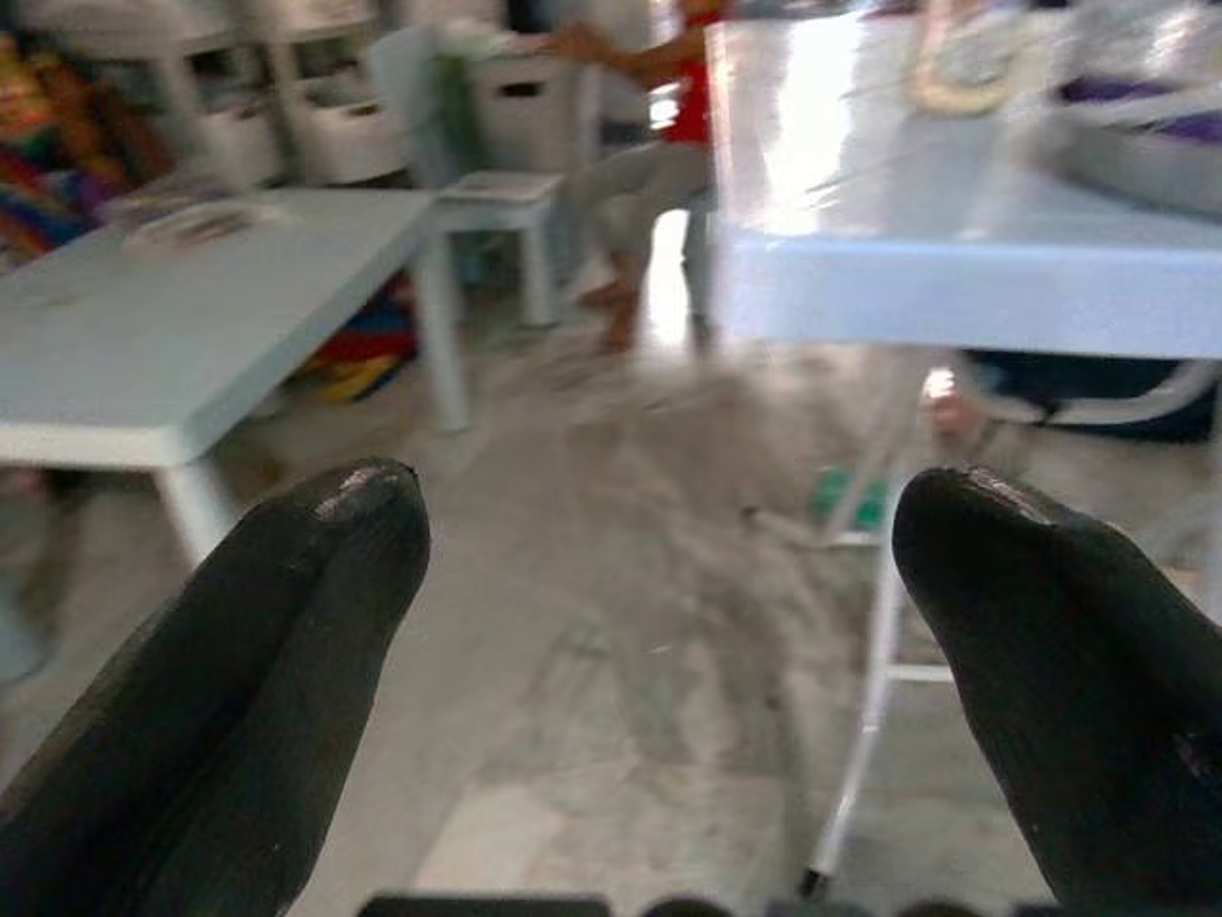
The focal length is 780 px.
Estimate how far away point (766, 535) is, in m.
1.212
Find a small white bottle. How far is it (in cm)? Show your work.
Location: (965, 62)
Edges: (917, 47), (1016, 62)
Size in pixels = sqrt((1016 - 917)**2 + (62 - 47)**2) = 100 px
Real size ~ 6.2 cm
Distance from the camera = focal length * real size / size in pixels = 780 * 6.2 / 100 = 48.4 cm
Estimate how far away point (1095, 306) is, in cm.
29.7
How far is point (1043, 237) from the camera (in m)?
0.303
